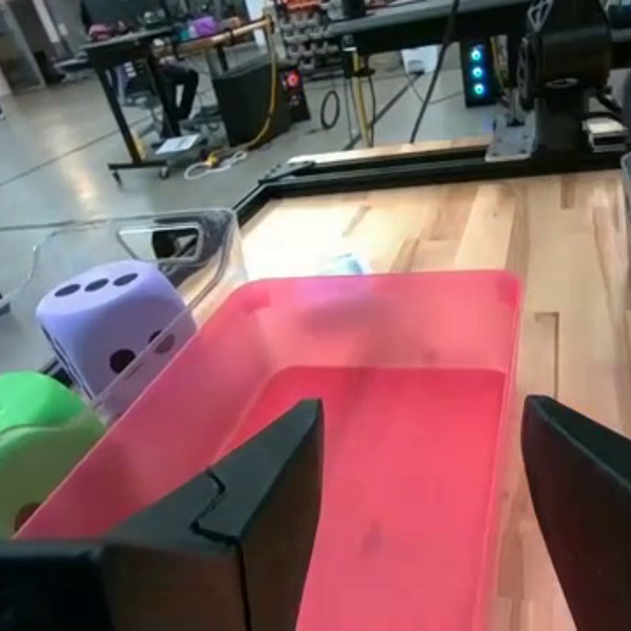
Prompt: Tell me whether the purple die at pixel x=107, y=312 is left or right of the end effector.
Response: left

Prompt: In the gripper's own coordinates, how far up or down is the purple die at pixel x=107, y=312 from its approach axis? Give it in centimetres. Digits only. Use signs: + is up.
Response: -6.2

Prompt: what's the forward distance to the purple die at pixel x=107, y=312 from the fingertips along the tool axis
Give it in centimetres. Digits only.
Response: 24.1

